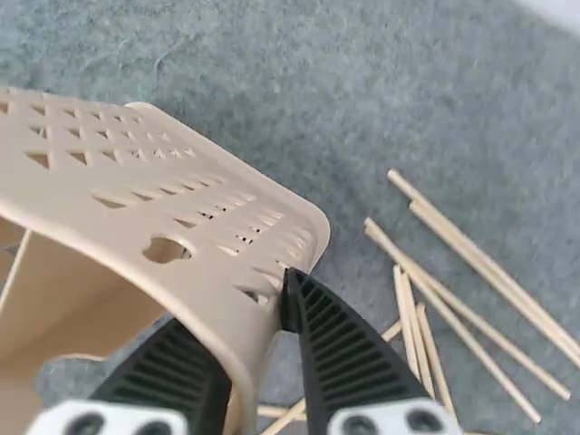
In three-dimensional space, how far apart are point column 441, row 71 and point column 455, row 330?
about 18.9 centimeters

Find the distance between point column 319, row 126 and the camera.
about 29.1 centimeters

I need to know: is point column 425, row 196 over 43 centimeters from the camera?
no

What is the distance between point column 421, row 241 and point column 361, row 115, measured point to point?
about 10.1 centimeters

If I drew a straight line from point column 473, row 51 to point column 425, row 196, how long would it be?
about 11.6 centimeters

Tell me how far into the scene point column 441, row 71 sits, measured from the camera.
about 30.5 centimeters

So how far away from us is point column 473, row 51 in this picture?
about 30.9 centimeters

